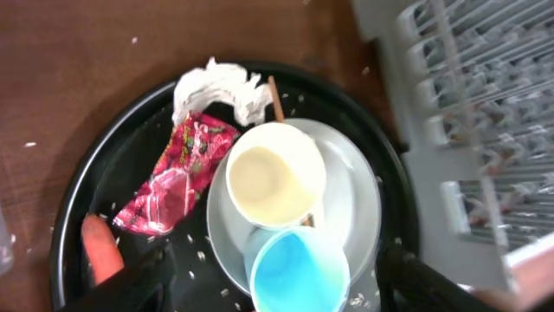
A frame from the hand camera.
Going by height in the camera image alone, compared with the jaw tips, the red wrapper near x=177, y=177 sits higher.
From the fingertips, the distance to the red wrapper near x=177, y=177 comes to 19.0 cm.
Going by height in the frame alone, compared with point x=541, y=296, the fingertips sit higher.
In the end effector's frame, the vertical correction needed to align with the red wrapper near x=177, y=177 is 6.0 cm down.
